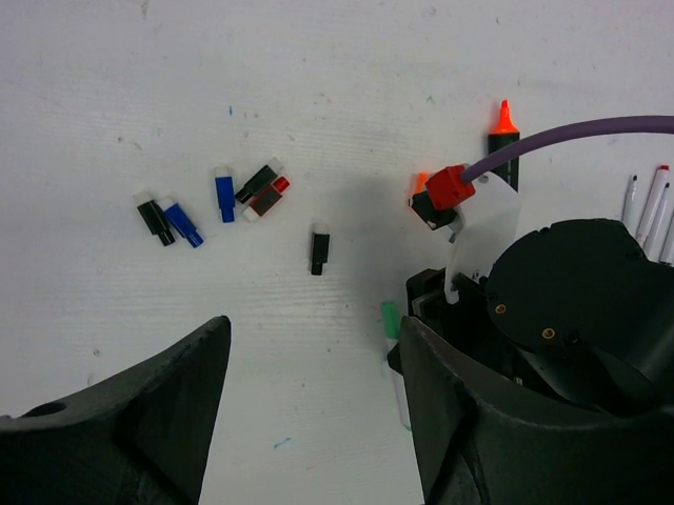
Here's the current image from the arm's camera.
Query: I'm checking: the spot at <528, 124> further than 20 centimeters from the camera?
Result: yes
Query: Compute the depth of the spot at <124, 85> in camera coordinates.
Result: 27.5 centimeters
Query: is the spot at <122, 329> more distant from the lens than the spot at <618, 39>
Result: no
